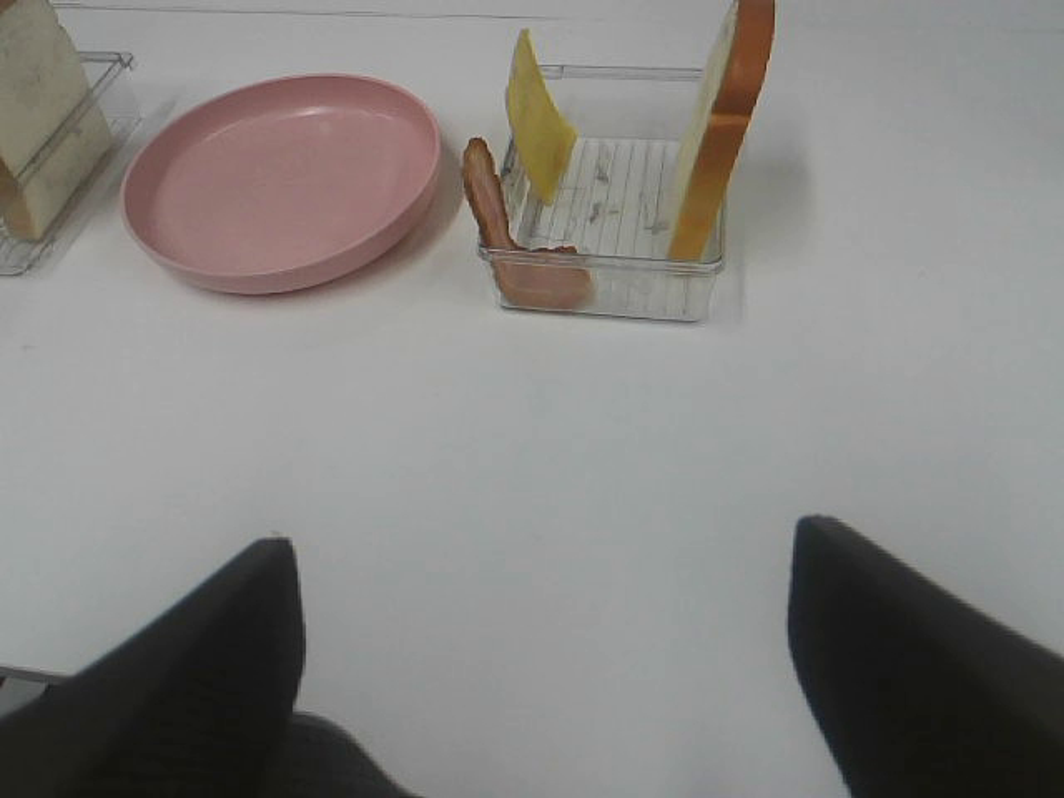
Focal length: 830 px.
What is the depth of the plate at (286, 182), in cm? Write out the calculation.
True size: about 19.9 cm
Opposite edges: (125, 216), (440, 153)
Size in the image = sqrt((440 - 125)^2 + (216 - 153)^2) = 321 px
Depth = focal length * true size / size in the image = 830 * 19.9 / 321 = 51.5 cm
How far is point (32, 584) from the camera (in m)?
0.390
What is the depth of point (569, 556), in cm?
38.0
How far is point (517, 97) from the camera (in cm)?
51.2
